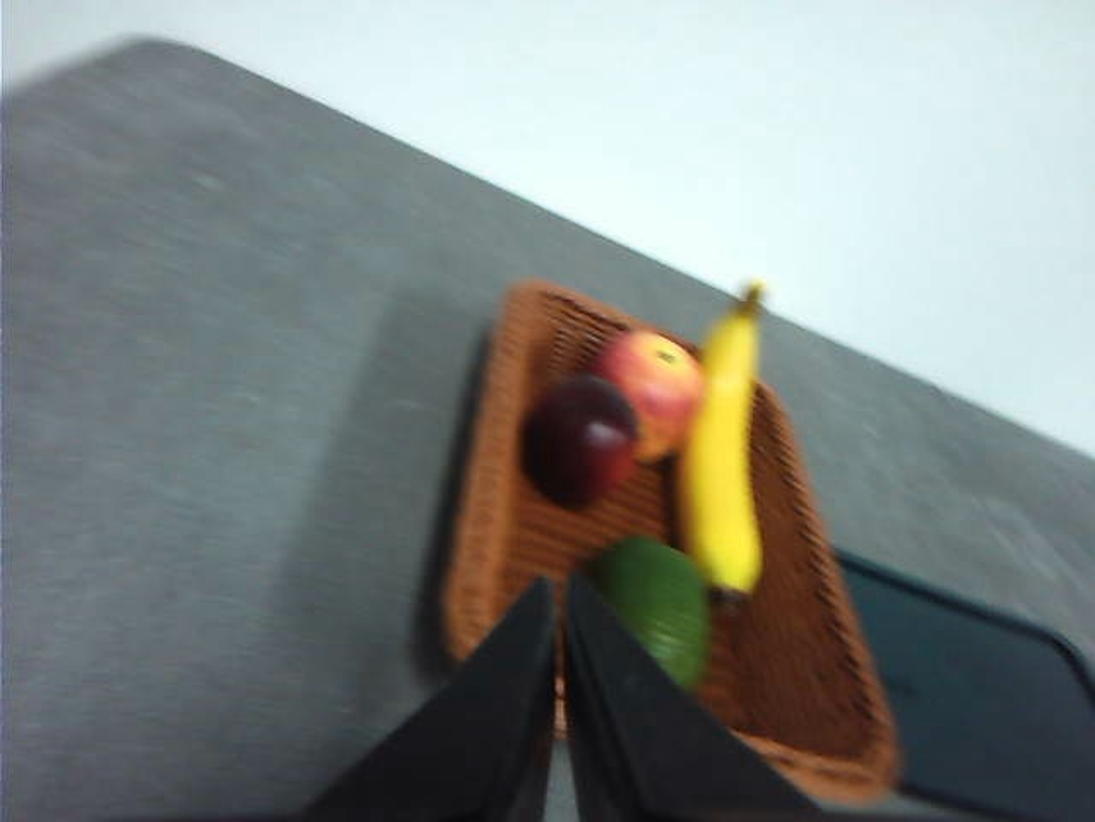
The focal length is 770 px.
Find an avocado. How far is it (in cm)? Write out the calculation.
Location: (654, 605)
Endpoints: (612, 544), (708, 648)
Span in pixels = sqrt((708 - 612)**2 + (648 - 544)**2) = 142 px
True span ~ 5.9 cm
Distance = focal length * true span / span in pixels = 770 * 5.9 / 142 = 32.0 cm
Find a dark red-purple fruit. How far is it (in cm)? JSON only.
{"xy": [577, 439], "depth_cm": 38.5}
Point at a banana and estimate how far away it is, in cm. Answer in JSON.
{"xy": [722, 449], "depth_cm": 44.8}
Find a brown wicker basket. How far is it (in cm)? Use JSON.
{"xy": [796, 675], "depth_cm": 36.5}
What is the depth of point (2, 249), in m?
0.389
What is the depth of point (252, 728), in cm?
27.4
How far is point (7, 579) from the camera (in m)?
0.273
